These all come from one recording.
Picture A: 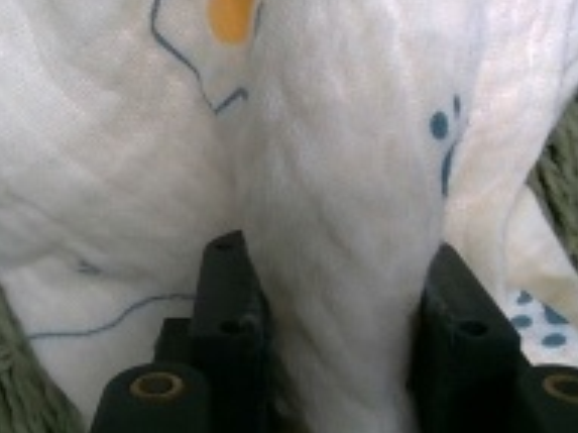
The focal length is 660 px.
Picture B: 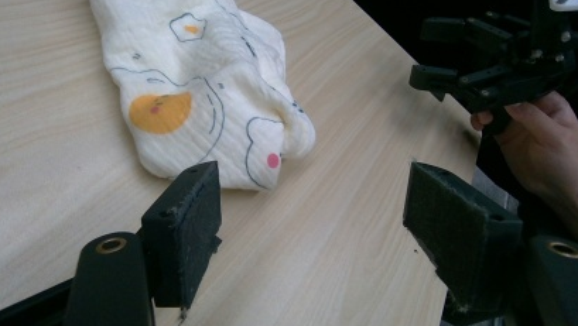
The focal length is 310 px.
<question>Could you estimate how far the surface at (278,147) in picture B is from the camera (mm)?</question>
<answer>Estimated at 183 mm.</answer>
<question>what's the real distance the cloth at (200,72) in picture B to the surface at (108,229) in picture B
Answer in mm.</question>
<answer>It's about 103 mm.</answer>
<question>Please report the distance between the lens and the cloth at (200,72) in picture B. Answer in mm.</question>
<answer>189 mm, roughly.</answer>
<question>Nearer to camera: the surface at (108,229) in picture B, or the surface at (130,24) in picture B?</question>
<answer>The surface at (108,229) in picture B is closer to the camera.</answer>
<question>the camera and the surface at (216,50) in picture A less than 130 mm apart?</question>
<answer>yes</answer>
